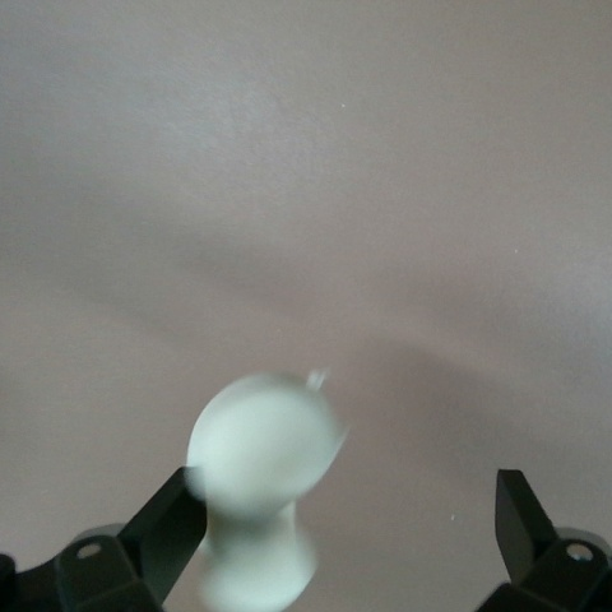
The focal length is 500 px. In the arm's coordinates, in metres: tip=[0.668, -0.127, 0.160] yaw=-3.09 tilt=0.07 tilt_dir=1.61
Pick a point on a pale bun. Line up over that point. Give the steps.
Pale bun: pixel (263, 464)
Spot straight below the gripper: (366, 368)
Offset right in the image ≈ -0.028 m
Offset up in the image ≈ 0.010 m (measured in the arm's xy plane; from this camera angle, the point appears below the landing spot)
Image right, in the arm's axes = (cos(yaw), sin(yaw)) = (cos(-3.09), sin(-3.09)) = (-0.999, -0.052)
Image up, in the arm's axes = (-sin(yaw), cos(yaw)) = (0.052, -0.999)
Move = offset right · image right + offset up · image up = -0.028 · (-0.999, -0.052) + 0.010 · (0.052, -0.999) = (0.028, -0.009) m
Goal = tip + move = (0.668, -0.127) + (0.028, -0.009) = (0.696, -0.136) m
Distance to move = √(0.028² + (-0.009)²) = 0.029 m
Lined up before the move (within 0.02 m)? 0.029 ≥ 0.02, so no
